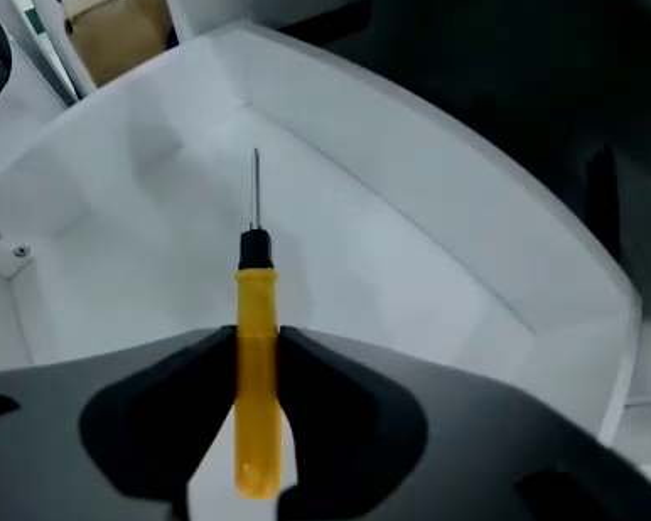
closer one? the spot at pixel (71, 292) / the spot at pixel (108, 102)
Use a full sentence.
Between the spot at pixel (71, 292) and the spot at pixel (108, 102), the one that comes first in depth is the spot at pixel (108, 102).
Under 9.9 inches from the camera, the spot at pixel (307, 206)?
Yes.
Measure the straight-line distance from the spot at pixel (198, 179) to the spot at pixel (314, 201). Use a full sentence.
The distance from the spot at pixel (198, 179) to the spot at pixel (314, 201) is 3.6 inches.
Checking: how far is the spot at pixel (314, 201) from my camera right now? Use a full sentence.
Along the camera's viewing axis, the spot at pixel (314, 201) is 7.2 inches out.
What distance is the spot at pixel (262, 12) from the camera at? Tell me briefly.
The depth of the spot at pixel (262, 12) is 6.1 inches.
More than 10 inches between the camera and the spot at pixel (198, 179)?
No.
How much distance separates the camera from the spot at pixel (355, 322)? Use a full sentence.
The spot at pixel (355, 322) appears at a camera distance of 6.5 inches.
